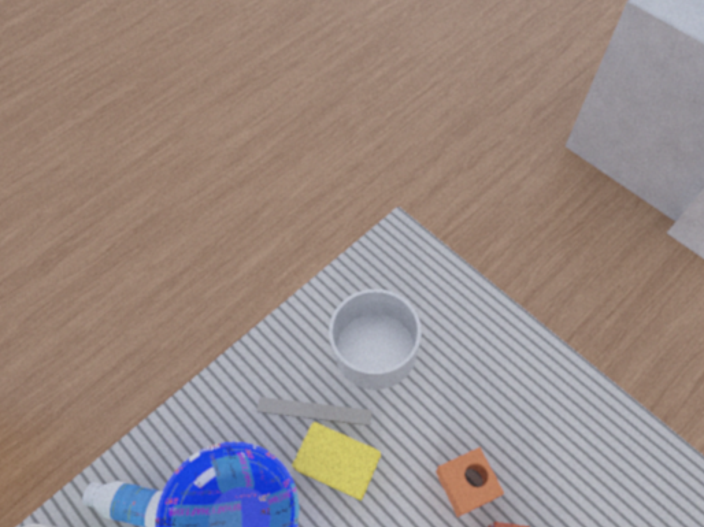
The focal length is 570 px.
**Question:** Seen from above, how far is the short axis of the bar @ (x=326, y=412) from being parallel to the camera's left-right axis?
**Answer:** 77°.

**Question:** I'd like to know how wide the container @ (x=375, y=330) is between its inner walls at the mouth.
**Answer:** 12 centimeters.

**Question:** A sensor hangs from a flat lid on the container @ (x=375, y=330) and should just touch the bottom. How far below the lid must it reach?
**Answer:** 8 centimeters.

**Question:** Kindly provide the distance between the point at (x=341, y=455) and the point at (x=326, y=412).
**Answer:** 7 centimeters.

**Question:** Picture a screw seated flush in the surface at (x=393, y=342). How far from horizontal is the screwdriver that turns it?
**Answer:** 90°.

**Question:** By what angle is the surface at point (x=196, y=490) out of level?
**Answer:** 55°.

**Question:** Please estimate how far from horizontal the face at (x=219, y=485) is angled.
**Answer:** 50°.

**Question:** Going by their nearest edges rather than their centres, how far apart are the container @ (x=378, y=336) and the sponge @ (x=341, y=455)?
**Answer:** 8 centimeters.

